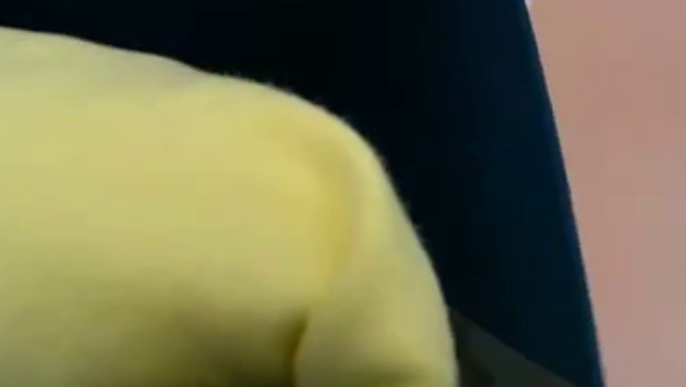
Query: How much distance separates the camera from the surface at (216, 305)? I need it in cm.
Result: Maybe 7 centimetres.
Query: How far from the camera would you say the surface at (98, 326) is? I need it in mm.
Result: The surface at (98, 326) sits about 65 millimetres away.
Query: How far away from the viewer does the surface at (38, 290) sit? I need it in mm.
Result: I'd estimate 64 millimetres.
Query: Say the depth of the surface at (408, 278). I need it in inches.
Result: Approximately 3 inches.
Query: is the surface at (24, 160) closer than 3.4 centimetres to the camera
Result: No.
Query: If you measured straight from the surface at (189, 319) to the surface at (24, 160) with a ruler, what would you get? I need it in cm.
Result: The distance is about 3 centimetres.
